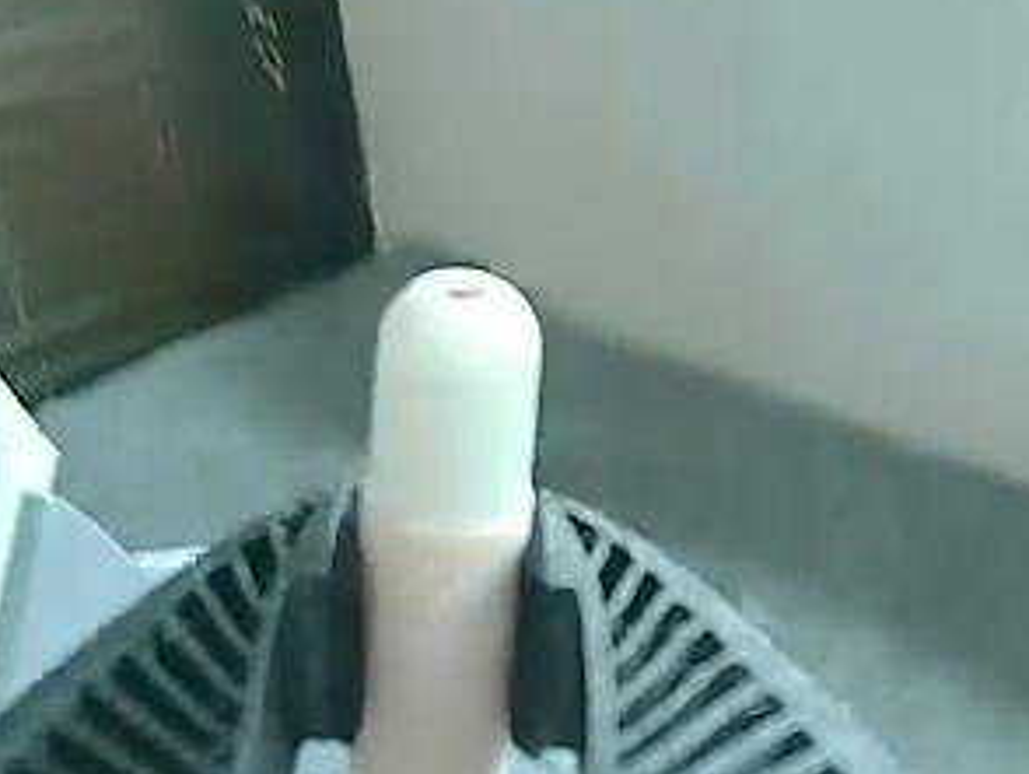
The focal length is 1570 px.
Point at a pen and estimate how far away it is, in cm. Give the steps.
Pixel: (442, 446)
Endpoints: (366, 665), (509, 679)
Size in pixels = sqrt((509 - 366)^2 + (679 - 665)^2) = 144 px
Actual size ≈ 1.1 cm
Depth = focal length * actual size / size in pixels = 1570 * 1.1 / 144 = 12.0 cm
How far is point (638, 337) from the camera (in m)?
0.745
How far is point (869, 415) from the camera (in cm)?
65.5
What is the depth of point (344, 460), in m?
0.673
